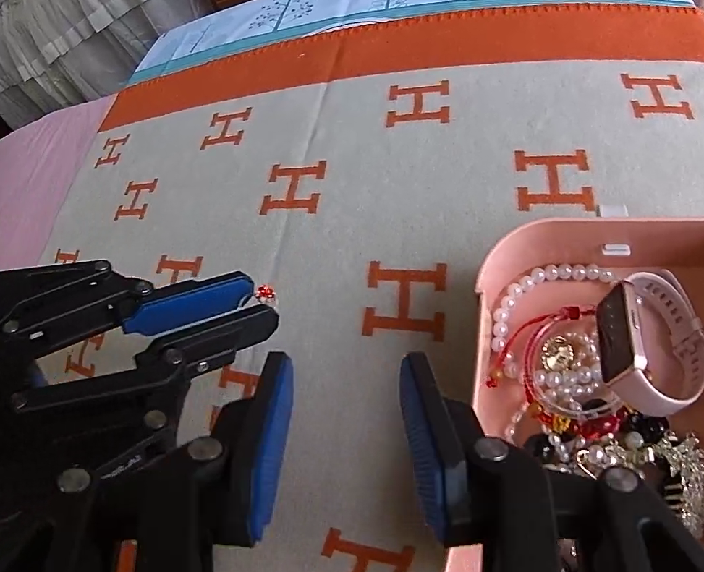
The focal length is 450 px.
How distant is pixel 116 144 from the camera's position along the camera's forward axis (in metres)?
0.432

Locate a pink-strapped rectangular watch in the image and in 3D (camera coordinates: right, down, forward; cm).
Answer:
(663, 351), at (15.0, 3.5, 17.5)

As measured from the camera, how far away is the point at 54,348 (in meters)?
0.153

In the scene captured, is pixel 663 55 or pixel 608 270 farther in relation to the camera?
pixel 663 55

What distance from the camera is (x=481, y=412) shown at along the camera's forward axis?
194 millimetres

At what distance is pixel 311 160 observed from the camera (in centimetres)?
30.7

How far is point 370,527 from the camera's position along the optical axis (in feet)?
0.646

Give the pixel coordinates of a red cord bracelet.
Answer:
[517, 338]

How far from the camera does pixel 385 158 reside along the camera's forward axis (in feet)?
0.933

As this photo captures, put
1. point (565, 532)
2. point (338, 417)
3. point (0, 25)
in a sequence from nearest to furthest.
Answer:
point (565, 532) → point (338, 417) → point (0, 25)

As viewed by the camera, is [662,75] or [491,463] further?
[662,75]

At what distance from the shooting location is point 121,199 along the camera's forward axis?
38.0 cm

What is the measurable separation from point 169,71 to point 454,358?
0.470 metres

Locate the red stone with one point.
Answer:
(265, 291)

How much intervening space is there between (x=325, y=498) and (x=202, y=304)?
11.7 cm

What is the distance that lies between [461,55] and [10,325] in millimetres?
336

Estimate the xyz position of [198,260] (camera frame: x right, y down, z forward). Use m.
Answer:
(-0.111, -0.017, 0.307)

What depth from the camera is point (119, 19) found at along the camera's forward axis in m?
1.093

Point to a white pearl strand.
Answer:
(550, 273)

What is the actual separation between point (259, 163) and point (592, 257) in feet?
0.804

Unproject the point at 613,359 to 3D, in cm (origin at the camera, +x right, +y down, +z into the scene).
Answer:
(10.6, 3.2, 15.6)
